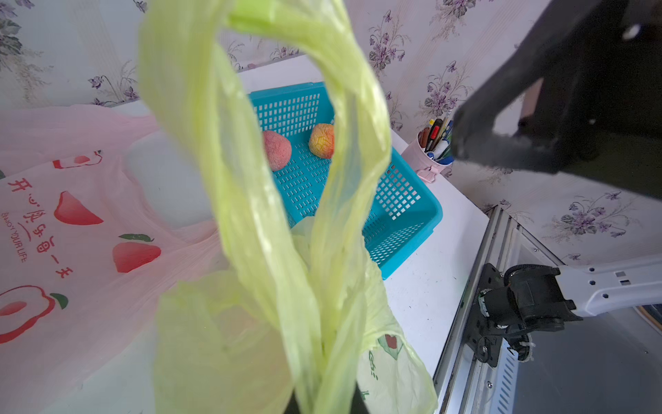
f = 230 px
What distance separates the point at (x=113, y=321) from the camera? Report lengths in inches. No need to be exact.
11 inches

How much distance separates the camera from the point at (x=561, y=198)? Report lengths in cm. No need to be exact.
59 centimeters

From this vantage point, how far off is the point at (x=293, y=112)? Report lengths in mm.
476 millimeters

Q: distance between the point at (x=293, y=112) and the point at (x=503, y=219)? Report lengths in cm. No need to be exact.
64 centimeters

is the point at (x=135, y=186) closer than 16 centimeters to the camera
no

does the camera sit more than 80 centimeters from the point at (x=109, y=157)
no

